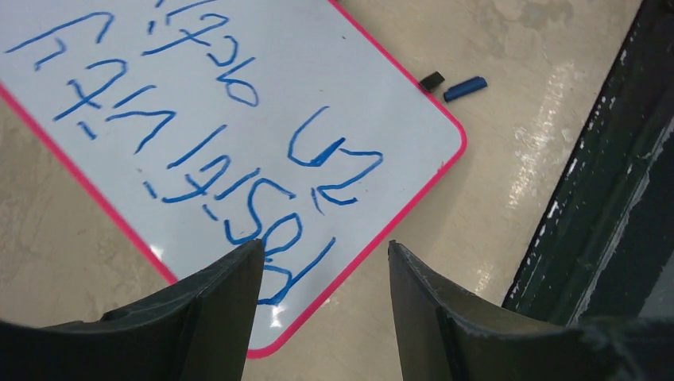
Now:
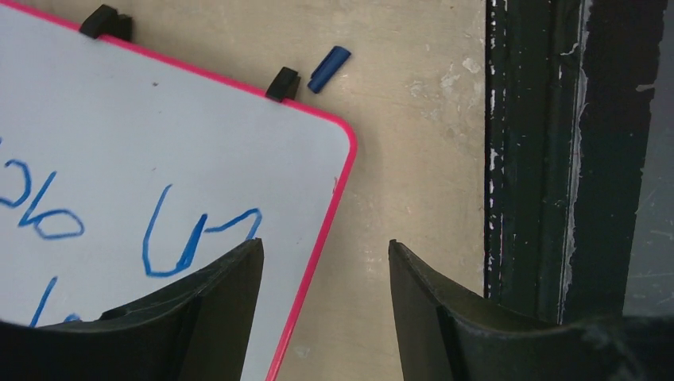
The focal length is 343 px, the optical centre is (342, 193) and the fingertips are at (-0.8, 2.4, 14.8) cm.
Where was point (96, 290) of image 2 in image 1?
[250, 148]
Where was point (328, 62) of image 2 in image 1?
[466, 85]
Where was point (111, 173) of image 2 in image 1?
[291, 78]
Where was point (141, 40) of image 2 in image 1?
[341, 3]
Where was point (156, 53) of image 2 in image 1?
[351, 17]
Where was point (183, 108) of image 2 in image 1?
[357, 62]
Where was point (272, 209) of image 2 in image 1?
[392, 159]
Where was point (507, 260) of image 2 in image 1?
[528, 295]
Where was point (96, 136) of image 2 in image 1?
[290, 50]
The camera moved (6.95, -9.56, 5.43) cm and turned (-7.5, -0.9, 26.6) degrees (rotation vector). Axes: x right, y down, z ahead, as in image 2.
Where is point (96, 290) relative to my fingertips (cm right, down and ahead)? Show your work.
In image 1: (250, 148)
Lens distortion: small
Corrected for the turn = (250, 148) rotated by (7.5, 0.9, -26.6) degrees = (233, 149)
Parallax in y = 149 - 290 = -141 px
Pixels from centre = 149 - 193 = -44 px
Depth = (focal length * move down - pixels from centre * move ahead) / parallax = (343 * (-9.56) - (-44) * 5.43) / (-141) = (-3279.08 - (-238.92)) / (-141) = -3040.16 / (-141) = 21.6 cm
Right of the camera: about -15.7 cm
Down from the camera: about 6.2 cm
Offset = (right, down, depth) - fingertips = (-15.7, 6.2, 21.6) - (-0.8, 2.4, 14.8) = (-14.9, 3.8, 6.8) cm
Between the fingers? no
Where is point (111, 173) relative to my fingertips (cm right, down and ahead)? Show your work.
In image 1: (291, 78)
Lens distortion: small
Corrected for the turn = (291, 78) rotated by (7.5, 0.9, -26.6) degrees = (235, 64)
Parallax in x = 235 - 111 = 124 px
Pixels from centre = 235 - 342 = -107 px
Depth = (focal length * move right - pixels from centre * move ahead) / parallax = (343 * 6.95 - (-107) * 5.43) / 124 = (2383.85 - (-581.01)) / 124 = 2964.86 / 124 = 23.9 cm
Right of the camera: about -16.3 cm
Down from the camera: about -1.4 cm
Offset = (right, down, depth) - fingertips = (-16.3, -1.4, 23.9) - (-0.8, 2.4, 14.8) = (-15.5, -3.8, 9.1) cm
Between the fingers? no
